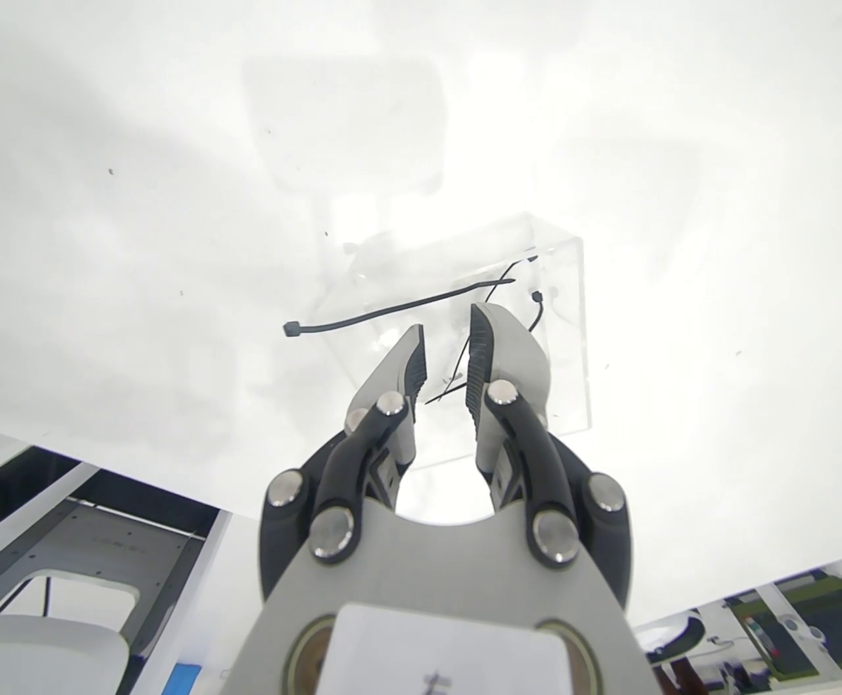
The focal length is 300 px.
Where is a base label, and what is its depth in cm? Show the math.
Position in the image: (447, 647)
Opposite edges: (327, 649), (566, 649)
Apparent size = 566 − 327 = 239 px
Physical size ≈ 3.8 cm
Distance = focal length × physical size ÷ apparent size = 300 × 3.8 ÷ 239 = 4.8 cm
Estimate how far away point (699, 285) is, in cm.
14.9
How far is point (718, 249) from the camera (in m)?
0.140
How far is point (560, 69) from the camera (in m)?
0.103
